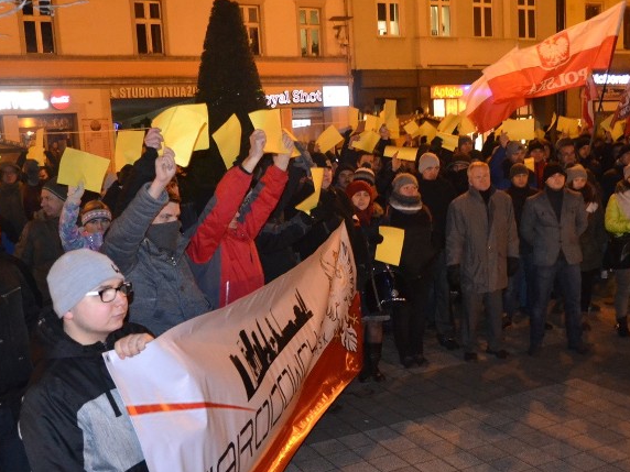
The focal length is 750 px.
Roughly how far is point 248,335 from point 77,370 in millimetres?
1402

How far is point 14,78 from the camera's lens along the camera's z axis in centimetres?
2297

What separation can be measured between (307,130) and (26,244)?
67.9 ft

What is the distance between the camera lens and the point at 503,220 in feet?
25.7

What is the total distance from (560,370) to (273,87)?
69.6 ft

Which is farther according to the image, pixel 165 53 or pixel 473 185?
pixel 165 53

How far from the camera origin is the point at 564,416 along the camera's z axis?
613cm

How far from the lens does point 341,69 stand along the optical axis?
2803cm

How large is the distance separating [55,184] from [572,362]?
5.32m

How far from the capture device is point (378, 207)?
779cm

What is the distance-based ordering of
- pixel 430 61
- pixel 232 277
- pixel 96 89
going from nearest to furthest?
pixel 232 277, pixel 96 89, pixel 430 61

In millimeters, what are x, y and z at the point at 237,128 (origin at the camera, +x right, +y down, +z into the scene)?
(-582, -808, 5638)

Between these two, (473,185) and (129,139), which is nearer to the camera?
(129,139)

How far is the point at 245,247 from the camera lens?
5.31 metres

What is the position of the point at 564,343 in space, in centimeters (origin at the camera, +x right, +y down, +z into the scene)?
(275, 119, 827)

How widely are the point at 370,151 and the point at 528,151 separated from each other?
3.31m

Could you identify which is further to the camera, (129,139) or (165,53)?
(165,53)

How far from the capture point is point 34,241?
267 inches

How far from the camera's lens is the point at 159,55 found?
25014mm

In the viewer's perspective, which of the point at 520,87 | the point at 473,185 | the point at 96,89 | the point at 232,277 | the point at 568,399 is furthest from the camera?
the point at 96,89

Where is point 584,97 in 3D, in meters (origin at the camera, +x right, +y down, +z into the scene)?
(5.44, -2.80, 15.23)

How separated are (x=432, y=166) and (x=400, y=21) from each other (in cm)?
2122

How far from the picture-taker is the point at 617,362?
296 inches
